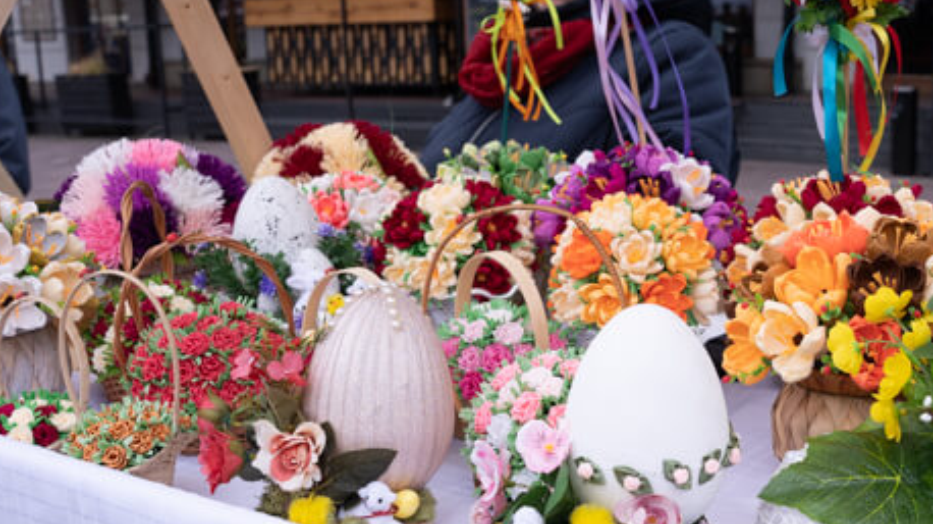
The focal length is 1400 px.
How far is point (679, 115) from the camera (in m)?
1.77
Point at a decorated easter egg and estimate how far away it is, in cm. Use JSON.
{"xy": [648, 416], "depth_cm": 95.0}
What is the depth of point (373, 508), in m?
1.04
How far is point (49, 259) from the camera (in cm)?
133.6
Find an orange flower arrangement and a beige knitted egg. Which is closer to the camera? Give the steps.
Orange flower arrangement: pixel (640, 259), depth ≈ 122.7 cm
Beige knitted egg: pixel (386, 384), depth ≈ 107.3 cm
Comparison: 107.3 < 122.7
Answer: beige knitted egg
